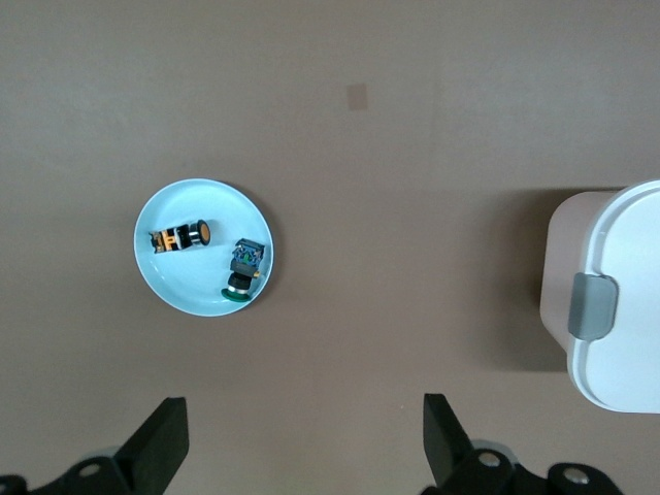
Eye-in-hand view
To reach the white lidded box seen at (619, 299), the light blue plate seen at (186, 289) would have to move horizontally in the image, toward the right.
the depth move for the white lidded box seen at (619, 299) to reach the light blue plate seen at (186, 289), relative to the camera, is farther
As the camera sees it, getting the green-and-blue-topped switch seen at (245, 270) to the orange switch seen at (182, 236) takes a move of 8 centimeters left, 4 centimeters up and 1 centimeter back.
